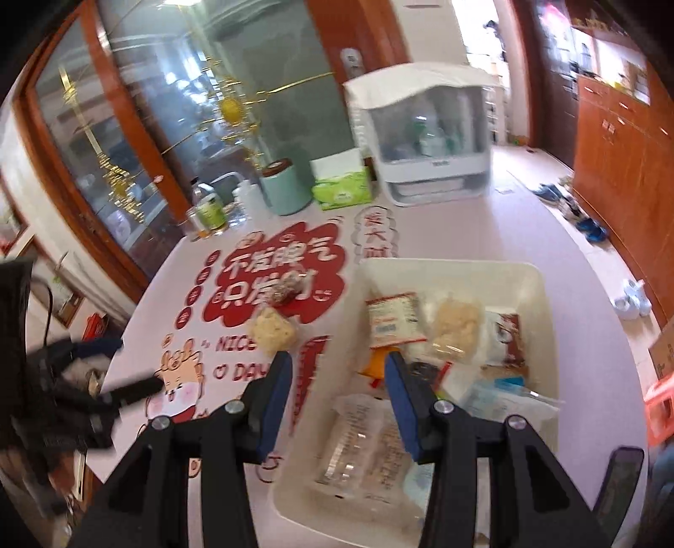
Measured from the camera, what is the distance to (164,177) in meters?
0.66

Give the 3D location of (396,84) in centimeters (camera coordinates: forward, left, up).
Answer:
(33.8, -10.2, 36.1)

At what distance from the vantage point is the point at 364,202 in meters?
0.59

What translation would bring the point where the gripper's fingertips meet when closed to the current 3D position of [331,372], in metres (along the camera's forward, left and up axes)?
(0.136, 0.008, -0.052)

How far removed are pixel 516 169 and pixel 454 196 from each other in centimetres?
210.0

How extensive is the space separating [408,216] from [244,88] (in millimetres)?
550

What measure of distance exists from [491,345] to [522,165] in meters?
2.56

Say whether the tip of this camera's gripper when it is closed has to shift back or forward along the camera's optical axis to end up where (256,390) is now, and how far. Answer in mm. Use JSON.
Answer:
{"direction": "back", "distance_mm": 38}

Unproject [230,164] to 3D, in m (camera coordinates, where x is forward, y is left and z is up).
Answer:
(0.669, 0.329, 0.383)

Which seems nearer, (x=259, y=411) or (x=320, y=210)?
(x=259, y=411)

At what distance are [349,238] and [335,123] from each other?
1.130 ft

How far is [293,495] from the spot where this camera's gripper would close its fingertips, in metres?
0.19

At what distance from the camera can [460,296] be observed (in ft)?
1.06

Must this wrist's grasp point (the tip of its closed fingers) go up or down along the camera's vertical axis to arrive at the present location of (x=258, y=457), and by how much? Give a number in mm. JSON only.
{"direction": "down", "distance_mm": 17}

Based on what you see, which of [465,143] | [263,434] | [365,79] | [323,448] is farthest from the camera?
[465,143]

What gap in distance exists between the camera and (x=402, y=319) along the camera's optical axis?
12.70 inches

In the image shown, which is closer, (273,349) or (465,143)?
(273,349)

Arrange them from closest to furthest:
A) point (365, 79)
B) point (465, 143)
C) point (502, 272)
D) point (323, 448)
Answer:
point (323, 448) → point (502, 272) → point (365, 79) → point (465, 143)

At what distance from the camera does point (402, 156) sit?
0.45m

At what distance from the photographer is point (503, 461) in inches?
2.19

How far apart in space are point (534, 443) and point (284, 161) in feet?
2.27

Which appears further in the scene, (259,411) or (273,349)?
(273,349)

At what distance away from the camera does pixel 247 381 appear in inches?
14.28

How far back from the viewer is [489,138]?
1.252 ft

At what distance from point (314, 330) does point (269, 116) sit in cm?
57.6

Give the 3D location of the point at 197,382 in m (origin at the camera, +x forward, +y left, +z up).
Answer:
(0.385, 0.248, -0.164)

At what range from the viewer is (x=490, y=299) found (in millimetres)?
305
